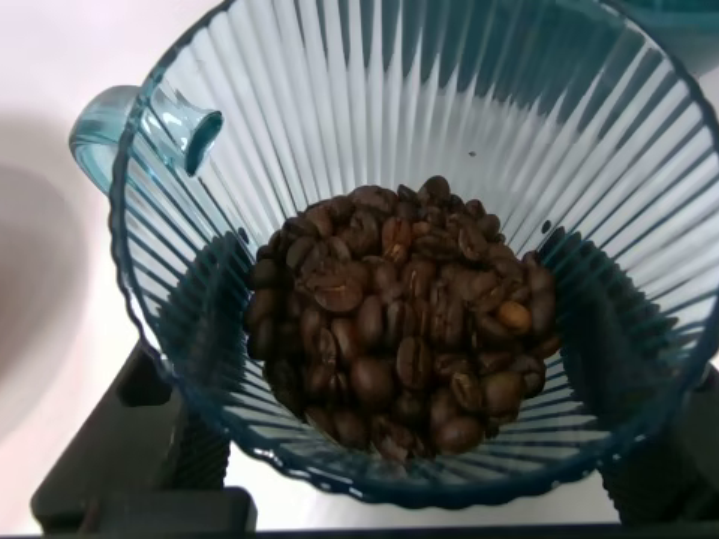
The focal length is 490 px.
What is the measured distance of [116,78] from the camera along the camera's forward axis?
0.822 ft

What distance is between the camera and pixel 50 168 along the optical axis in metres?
0.230

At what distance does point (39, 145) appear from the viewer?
236mm

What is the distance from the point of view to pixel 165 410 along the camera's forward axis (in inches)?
3.06

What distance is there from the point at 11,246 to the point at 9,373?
60 mm

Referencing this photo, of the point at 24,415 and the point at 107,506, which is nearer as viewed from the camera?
the point at 107,506

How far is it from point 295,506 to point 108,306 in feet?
0.361

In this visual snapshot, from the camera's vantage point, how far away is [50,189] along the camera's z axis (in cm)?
22.4

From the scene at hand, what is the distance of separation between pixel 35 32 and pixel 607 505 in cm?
35.9

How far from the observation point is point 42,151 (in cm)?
23.4

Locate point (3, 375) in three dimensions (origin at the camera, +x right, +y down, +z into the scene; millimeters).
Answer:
(-140, 42, 187)

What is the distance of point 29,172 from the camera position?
22.9cm

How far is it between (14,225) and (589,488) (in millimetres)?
256

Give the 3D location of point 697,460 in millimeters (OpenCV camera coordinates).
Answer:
(49, 27, 69)

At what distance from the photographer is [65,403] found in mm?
180

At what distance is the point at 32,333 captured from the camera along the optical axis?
19.4 cm

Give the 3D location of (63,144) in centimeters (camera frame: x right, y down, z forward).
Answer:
(-14.6, -6.2, 23.5)

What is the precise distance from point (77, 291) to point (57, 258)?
2.1 centimetres

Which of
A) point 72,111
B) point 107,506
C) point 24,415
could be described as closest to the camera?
point 107,506

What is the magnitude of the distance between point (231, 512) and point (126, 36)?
28.2cm

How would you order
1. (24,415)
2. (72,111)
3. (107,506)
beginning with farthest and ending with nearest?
(72,111) → (24,415) → (107,506)
